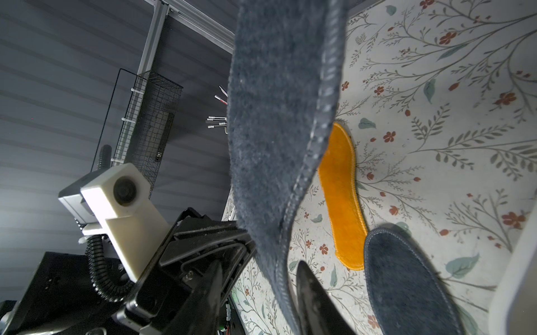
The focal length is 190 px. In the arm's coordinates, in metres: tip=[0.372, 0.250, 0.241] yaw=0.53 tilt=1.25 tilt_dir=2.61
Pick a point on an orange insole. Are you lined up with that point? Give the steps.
Orange insole: pixel (338, 163)
Spot straight below the gripper: (428, 277)
Error right in the image ≈ -0.072 m
Error up in the image ≈ 0.164 m
Image right, in the arm's axes = (cos(yaw), sin(yaw)) = (cos(0.53), sin(0.53)) = (0.863, 0.506)
Image up, in the arm's axes = (-sin(yaw), cos(yaw)) = (-0.506, 0.863)
Move = error right * image right + error up * image up = -0.072 * (0.863, 0.506) + 0.164 * (-0.506, 0.863) = (-0.145, 0.105) m
Target = tip + move = (0.372, 0.250) + (-0.145, 0.105) = (0.227, 0.355) m
Distance to move = sqrt((-0.145)^2 + 0.105^2) = 0.179 m
Lined up (within 0.02 m)? 0.179 >= 0.02, so no
